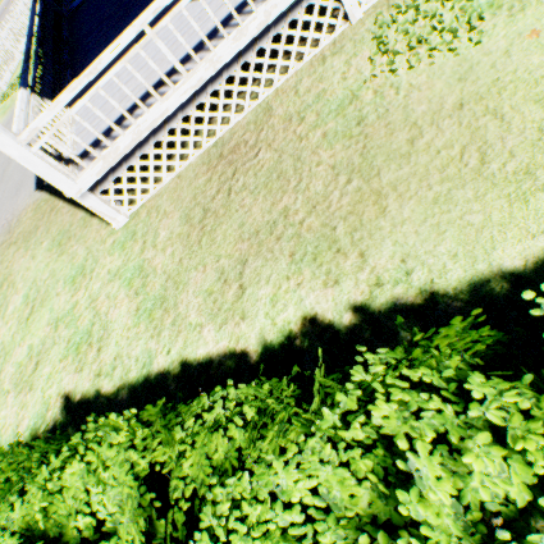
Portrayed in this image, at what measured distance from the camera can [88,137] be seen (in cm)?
729

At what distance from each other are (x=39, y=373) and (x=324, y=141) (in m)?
5.59

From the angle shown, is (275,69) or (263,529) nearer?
(263,529)

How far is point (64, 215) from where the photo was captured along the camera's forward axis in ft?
28.2

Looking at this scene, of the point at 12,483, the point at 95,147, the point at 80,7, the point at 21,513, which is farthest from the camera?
the point at 80,7

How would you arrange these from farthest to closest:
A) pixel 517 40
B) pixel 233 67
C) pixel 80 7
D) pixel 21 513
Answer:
1. pixel 80 7
2. pixel 233 67
3. pixel 517 40
4. pixel 21 513

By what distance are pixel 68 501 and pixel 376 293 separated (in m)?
2.96

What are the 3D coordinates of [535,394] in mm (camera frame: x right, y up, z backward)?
(1011, -470, -1598)

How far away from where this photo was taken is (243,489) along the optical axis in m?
1.92

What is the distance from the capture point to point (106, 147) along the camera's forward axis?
21.8 ft

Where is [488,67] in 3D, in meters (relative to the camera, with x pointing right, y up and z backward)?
(2.37, 2.25, -4.51)

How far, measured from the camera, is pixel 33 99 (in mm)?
7185

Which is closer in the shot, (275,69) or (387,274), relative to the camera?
(387,274)

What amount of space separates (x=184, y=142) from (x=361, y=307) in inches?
192

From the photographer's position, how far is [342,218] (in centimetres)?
463

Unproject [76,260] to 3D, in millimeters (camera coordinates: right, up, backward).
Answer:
(-3598, 218, -7450)

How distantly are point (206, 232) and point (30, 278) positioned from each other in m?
4.59

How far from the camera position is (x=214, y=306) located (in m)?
5.07

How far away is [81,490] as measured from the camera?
8.36 ft

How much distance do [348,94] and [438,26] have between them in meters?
1.34

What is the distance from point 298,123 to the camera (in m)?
5.82

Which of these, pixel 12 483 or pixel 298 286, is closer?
pixel 12 483

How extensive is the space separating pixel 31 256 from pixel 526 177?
8.83 metres
